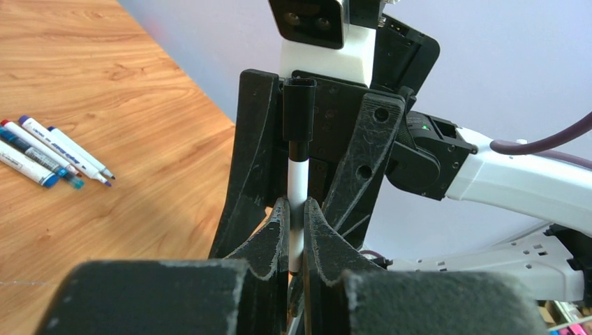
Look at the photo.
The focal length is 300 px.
**closer to camera: the tabletop near 105,84 or the pen near 298,183?**
The pen

**closer to camera: the point at 243,151 or the point at 99,188?**
The point at 243,151

**closer to camera: the point at 306,216 or the point at 216,220?**
The point at 306,216

**closer to camera: the point at 504,33 or the point at 551,284?**
The point at 551,284

**What depth does the camera see the point at 260,40 at (millimetres)?**
619 mm

**need distance the tabletop near 105,84 to the point at 306,216
[millimetres]**
464 mm

